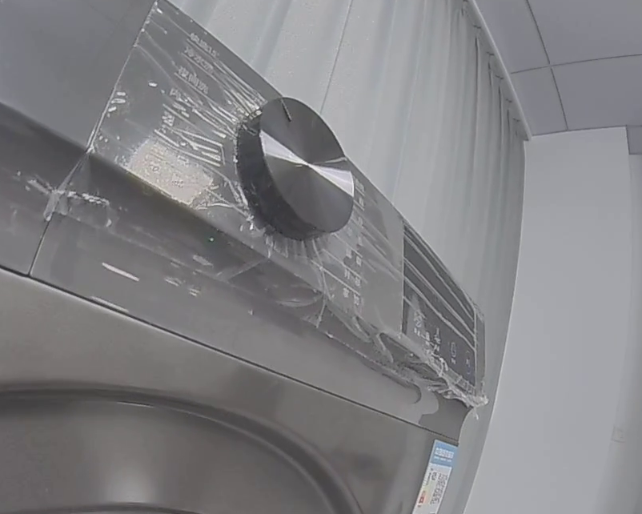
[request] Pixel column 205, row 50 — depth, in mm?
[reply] 162
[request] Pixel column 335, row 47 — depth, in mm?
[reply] 1174
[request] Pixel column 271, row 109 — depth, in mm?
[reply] 168
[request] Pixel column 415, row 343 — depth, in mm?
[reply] 261
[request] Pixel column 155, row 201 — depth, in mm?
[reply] 128
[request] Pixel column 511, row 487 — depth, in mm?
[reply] 2049
